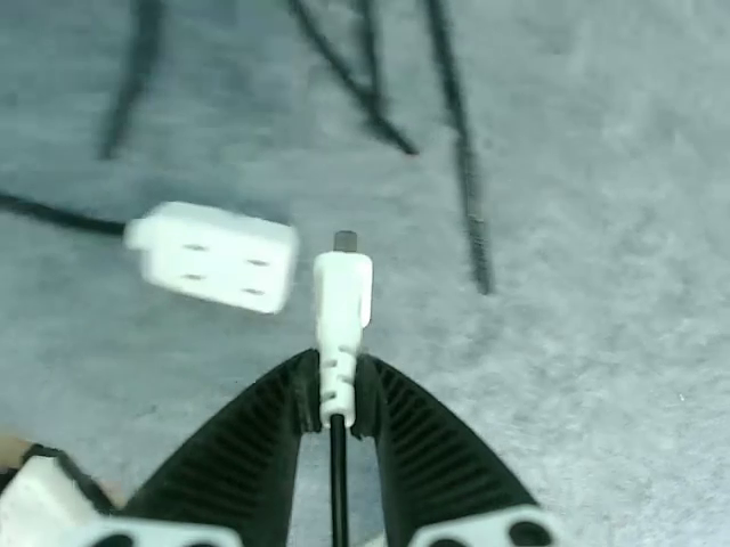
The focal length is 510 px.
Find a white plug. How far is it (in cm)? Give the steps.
Position in the image: (209, 253)
Edge pixels: (198, 298), (220, 210)
Size in pixels = sqrt((220 - 198)^2 + (298 - 210)^2) = 91 px
Actual size ≈ 3.3 cm
Distance from the camera = focal length * actual size / size in pixels = 510 * 3.3 / 91 = 18.5 cm
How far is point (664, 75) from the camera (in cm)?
17.2
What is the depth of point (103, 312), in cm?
21.0
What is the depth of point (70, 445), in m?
0.239
